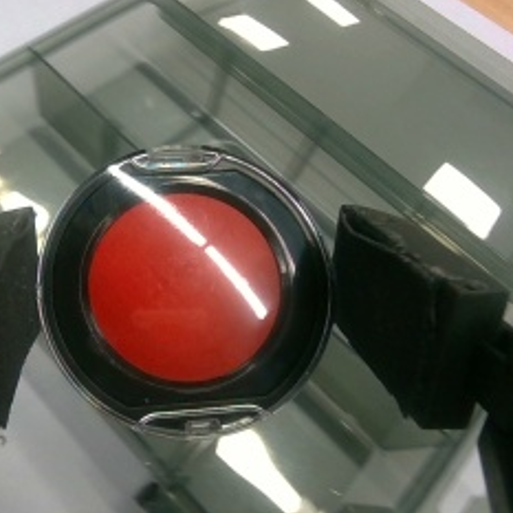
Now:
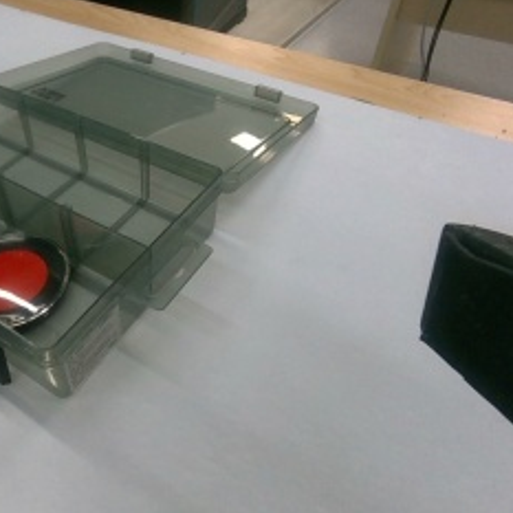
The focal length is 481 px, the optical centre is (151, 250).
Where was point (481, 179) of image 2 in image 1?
out of view
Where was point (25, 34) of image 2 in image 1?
out of view
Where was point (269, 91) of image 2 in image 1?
out of view
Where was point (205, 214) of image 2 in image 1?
hidden
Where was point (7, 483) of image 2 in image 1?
out of view
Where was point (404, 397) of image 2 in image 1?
out of view
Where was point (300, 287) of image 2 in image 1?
out of view
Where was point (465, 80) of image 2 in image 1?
out of view
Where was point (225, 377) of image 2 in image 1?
out of view
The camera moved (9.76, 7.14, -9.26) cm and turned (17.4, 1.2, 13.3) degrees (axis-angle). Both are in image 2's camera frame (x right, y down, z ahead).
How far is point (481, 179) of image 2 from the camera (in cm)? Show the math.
In image 1: out of view, so can't triangulate
Depth by eye ≈ 28.9 cm
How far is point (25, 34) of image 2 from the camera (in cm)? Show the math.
In image 1: out of view, so can't triangulate
Depth by eye ≈ 47.5 cm
